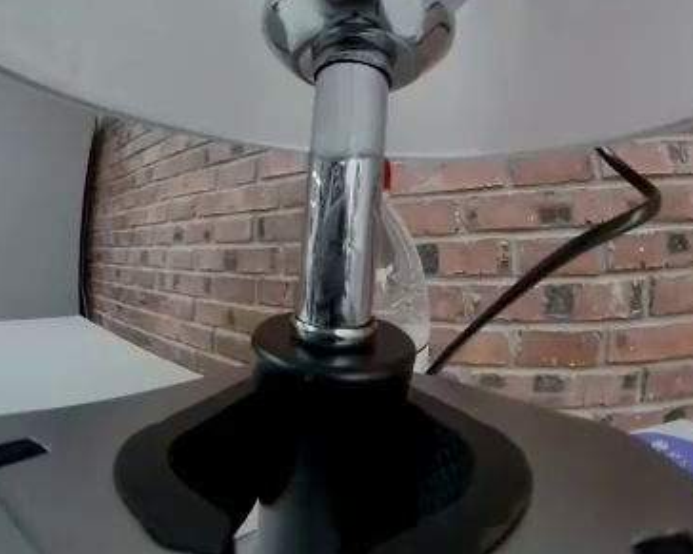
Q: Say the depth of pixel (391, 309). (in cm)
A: ~16.0 cm.
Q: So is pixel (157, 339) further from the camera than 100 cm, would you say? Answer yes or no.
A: No.
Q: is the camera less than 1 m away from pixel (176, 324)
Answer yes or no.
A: Yes.
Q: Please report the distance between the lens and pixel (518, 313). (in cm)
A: ~34.4 cm.
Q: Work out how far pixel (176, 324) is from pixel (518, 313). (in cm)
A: ~69.1 cm.
